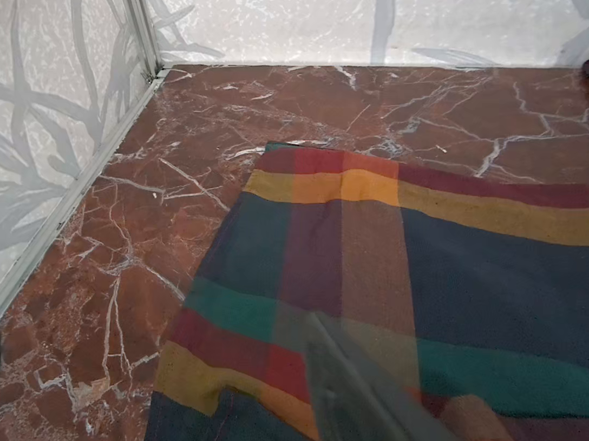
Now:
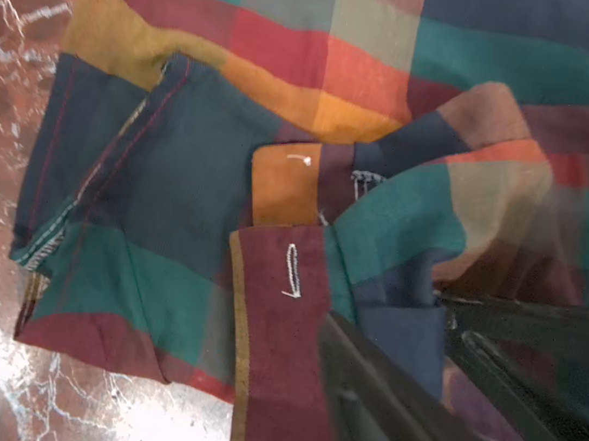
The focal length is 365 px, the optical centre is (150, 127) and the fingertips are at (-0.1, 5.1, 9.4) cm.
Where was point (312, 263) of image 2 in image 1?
out of view
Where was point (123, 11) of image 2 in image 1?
[189, 358]
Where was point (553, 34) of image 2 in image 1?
[529, 344]
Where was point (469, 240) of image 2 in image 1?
out of view
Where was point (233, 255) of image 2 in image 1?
out of view
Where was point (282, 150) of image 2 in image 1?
out of view
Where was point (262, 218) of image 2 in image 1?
out of view
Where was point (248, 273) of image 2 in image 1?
out of view
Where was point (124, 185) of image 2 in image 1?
out of view
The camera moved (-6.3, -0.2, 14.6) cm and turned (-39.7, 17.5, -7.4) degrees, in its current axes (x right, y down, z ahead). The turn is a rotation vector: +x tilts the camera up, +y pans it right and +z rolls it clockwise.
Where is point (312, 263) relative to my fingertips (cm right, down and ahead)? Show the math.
In image 1: out of view, so can't triangulate
Depth by eye ~ 15.1 cm
Right of the camera ~ 6.7 cm
Down from the camera ~ 5.2 cm
Offset = (right, down, depth) - fingertips = (6.7, 5.2, 15.1) - (-0.1, 5.1, 9.4) = (6.8, 0.1, 5.7) cm
Between the fingers? no
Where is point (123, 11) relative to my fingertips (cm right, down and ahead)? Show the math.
In image 1: (189, 358)
Lens distortion: small, but non-square pixels can throw off triangulation
Depth by eye ~ 18.1 cm
Right of the camera ~ -1.3 cm
Down from the camera ~ -5.4 cm
Offset = (right, down, depth) - fingertips = (-1.3, -5.4, 18.1) - (-0.1, 5.1, 9.4) = (-1.2, -10.5, 8.7) cm
Between the fingers? no
